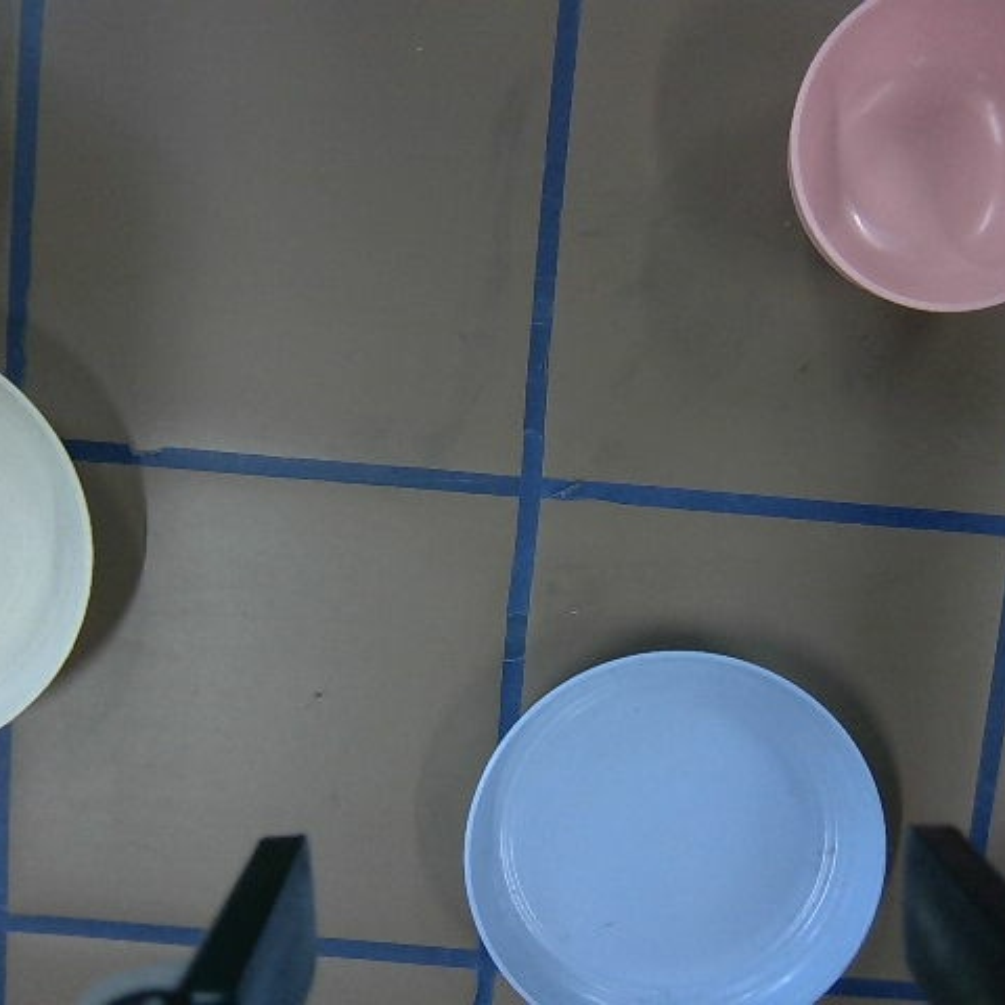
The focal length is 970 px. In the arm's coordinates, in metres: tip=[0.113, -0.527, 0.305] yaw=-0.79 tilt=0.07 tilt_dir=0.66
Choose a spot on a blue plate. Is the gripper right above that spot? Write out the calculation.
Blue plate: at (677, 828)
Spot straight below the gripper: (551, 596)
Error right in the picture ~ 0.060 m
Error up in the picture ~ -0.116 m
Picture right, in the arm's axes = (cos(yaw), sin(yaw)) = (cos(-0.79), sin(-0.79)) = (0.704, -0.710)
Picture up, in the arm's axes = (-sin(yaw), cos(yaw)) = (0.710, 0.704)
Move = error right * picture right + error up * picture up = 0.060 * (0.704, -0.710) + (-0.116) * (0.710, 0.704) = (-0.040, -0.124) m
Goal = tip + move = (0.113, -0.527) + (-0.040, -0.124) = (0.073, -0.651) m
Distance to move = sqrt((-0.040)**2 + (-0.124)**2) = 0.130 m
Lined up (within 0.02 m)? 0.130 >= 0.02, so no
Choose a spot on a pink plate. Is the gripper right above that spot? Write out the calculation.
Pink plate: at (955, 126)
Spot straight below the gripper: (551, 596)
Error right in the picture ~ 0.187 m
Error up in the picture ~ 0.214 m
Picture right, in the arm's axes = (cos(yaw), sin(yaw)) = (cos(-0.79), sin(-0.79)) = (0.704, -0.710)
Picture up, in the arm's axes = (-sin(yaw), cos(yaw)) = (0.710, 0.704)
Move = error right * picture right + error up * picture up = 0.187 * (0.704, -0.710) + 0.214 * (0.710, 0.704) = (0.284, 0.018) m
Goal = tip + move = (0.113, -0.527) + (0.284, 0.018) = (0.397, -0.509) m
Distance to move = sqrt(0.284**2 + 0.018**2) = 0.285 m
Lined up (within 0.02 m)? 0.285 >= 0.02, so no
